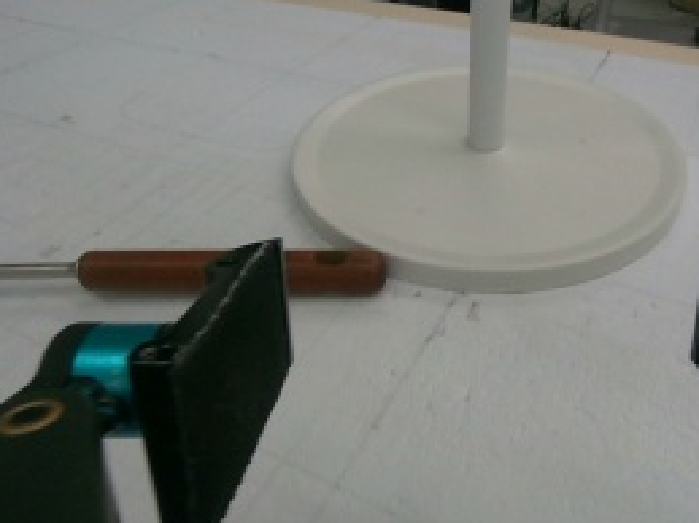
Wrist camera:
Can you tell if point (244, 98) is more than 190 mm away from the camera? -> yes
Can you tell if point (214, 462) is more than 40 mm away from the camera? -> yes
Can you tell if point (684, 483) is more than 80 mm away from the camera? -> yes
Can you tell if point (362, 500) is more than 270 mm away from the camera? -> no
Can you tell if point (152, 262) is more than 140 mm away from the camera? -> yes
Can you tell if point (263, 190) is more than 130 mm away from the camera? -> yes
